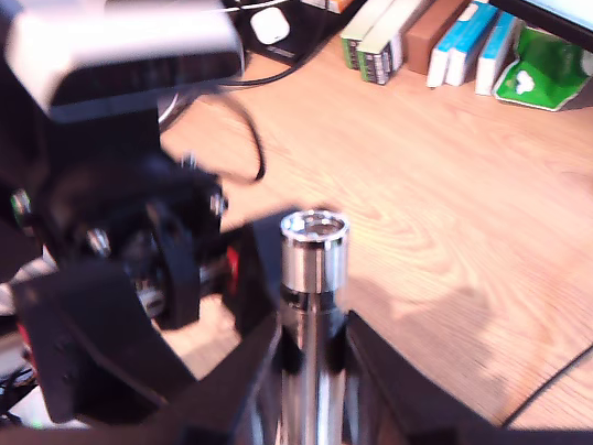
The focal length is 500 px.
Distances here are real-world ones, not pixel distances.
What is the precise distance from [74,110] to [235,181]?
43.4 centimetres

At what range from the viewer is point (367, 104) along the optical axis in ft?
2.03

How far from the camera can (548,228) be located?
0.47 meters

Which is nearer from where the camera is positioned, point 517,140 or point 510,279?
point 510,279

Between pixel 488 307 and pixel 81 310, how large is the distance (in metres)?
0.37

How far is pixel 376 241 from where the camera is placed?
50.6cm

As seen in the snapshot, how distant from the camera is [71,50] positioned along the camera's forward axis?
15.3 centimetres

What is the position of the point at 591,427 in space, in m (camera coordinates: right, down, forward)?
(0.219, 0.153, 0.372)

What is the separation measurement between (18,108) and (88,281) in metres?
0.08

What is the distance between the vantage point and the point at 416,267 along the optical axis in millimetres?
480

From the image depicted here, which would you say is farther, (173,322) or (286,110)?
(286,110)

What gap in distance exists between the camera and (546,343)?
413 mm

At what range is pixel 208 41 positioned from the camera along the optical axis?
174 mm

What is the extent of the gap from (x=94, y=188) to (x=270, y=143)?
0.43m

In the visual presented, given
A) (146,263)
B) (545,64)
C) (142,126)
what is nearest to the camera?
(146,263)

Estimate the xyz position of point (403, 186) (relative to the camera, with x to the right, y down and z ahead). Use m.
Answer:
(0.115, -0.039, 0.536)

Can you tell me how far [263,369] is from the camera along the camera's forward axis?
0.10 m

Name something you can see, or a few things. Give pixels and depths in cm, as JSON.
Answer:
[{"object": "metallic laser pointer", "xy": [314, 286], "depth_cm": 11.9}]
